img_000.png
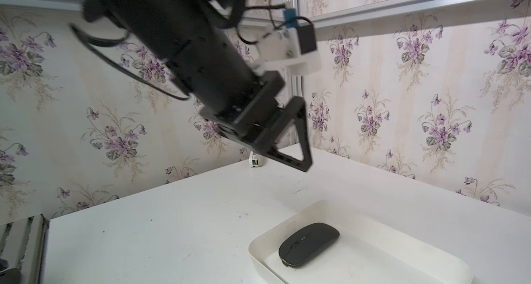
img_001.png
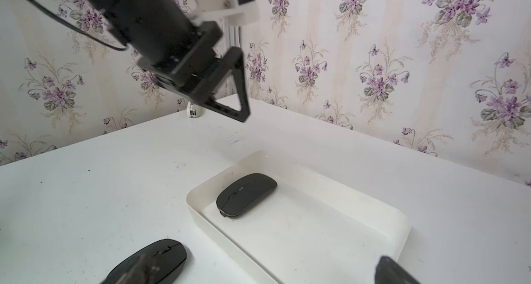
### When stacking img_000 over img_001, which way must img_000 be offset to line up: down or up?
up

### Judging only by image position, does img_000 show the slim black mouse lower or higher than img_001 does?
lower

